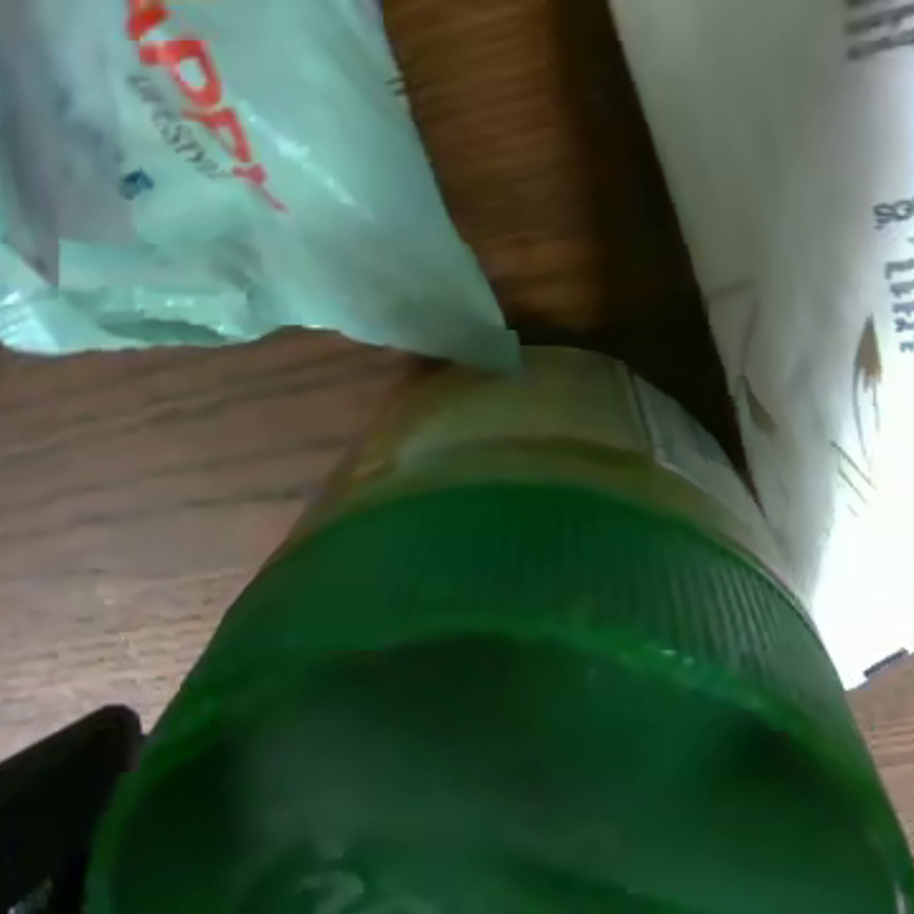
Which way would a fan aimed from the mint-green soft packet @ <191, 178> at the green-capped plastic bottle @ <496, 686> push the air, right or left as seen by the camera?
Right

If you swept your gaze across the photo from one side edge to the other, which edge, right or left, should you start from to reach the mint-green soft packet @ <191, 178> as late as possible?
Right

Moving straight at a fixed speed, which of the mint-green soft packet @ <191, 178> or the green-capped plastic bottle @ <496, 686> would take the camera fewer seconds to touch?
The green-capped plastic bottle

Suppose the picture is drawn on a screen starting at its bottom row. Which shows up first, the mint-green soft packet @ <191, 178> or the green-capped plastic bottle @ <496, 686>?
The green-capped plastic bottle

